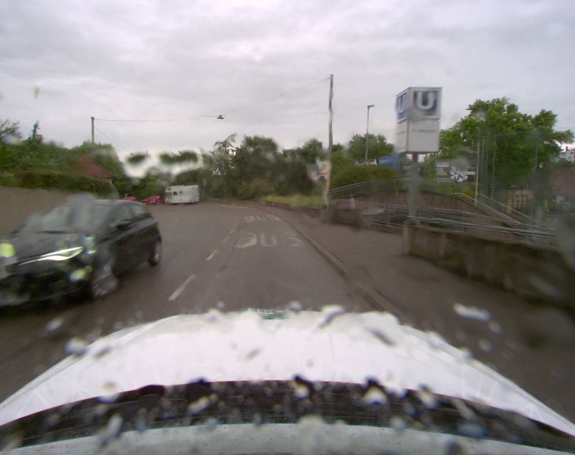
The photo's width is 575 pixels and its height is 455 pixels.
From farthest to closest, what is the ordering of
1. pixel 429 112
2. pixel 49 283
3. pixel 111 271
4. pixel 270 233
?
pixel 270 233
pixel 429 112
pixel 111 271
pixel 49 283

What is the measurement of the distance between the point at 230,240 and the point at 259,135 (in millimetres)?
38815

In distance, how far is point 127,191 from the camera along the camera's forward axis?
55056 mm

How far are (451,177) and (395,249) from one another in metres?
21.8

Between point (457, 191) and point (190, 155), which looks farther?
point (190, 155)

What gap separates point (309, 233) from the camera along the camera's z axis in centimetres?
1208

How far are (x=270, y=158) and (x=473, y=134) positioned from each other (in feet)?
106

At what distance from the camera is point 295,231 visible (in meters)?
13.8

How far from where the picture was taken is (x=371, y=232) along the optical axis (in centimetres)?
1250

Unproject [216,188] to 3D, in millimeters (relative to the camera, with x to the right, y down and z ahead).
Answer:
(-11793, -6349, 48840)

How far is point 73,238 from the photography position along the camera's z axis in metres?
4.49

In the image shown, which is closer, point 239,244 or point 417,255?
point 417,255

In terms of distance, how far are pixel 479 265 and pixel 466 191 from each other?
75.8 feet

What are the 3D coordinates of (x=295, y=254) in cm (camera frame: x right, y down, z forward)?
(17, 70, 830)

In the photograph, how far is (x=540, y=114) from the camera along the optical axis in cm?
5056

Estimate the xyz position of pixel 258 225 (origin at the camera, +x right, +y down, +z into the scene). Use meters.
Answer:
(-1.63, -0.10, 16.61)

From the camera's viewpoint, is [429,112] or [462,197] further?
[462,197]

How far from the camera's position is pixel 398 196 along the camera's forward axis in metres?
21.0

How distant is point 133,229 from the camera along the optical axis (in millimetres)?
5781

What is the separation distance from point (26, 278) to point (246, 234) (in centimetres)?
901

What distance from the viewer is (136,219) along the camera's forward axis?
5620mm

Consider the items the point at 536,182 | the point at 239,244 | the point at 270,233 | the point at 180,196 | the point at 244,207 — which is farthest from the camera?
the point at 180,196

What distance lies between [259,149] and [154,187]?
71.7ft
